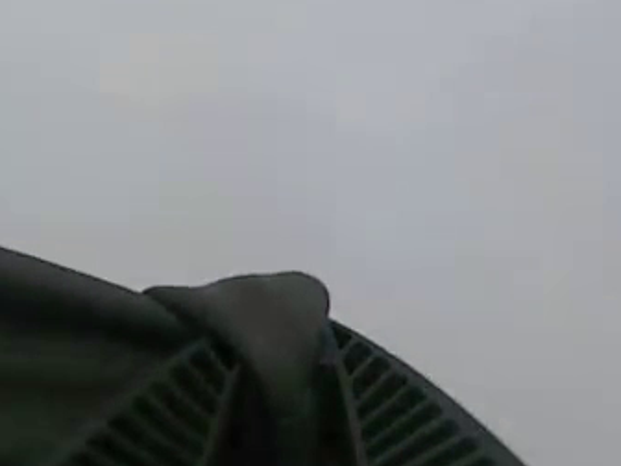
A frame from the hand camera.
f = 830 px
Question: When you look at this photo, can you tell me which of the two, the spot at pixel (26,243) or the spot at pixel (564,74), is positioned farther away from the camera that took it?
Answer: the spot at pixel (26,243)

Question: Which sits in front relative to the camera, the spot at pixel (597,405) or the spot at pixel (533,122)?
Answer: the spot at pixel (533,122)

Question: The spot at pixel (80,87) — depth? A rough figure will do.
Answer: 22 in

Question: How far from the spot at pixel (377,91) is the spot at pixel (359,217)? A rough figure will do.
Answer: 4 in

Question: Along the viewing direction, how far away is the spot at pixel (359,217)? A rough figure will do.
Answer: 23 in

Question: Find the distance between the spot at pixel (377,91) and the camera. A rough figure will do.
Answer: 21 in

